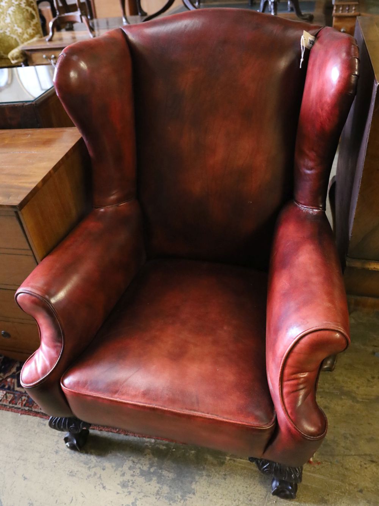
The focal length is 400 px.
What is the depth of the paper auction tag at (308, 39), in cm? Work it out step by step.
Edge pixels: (309, 33), (304, 48)
Actual size ≈ 3.9 cm
Apparent size = √((309 - 304)² + (48 - 33)²) = 16 px
Distance from the camera = focal length · actual size / apparent size = 400 · 3.9 / 16 = 97.5 cm
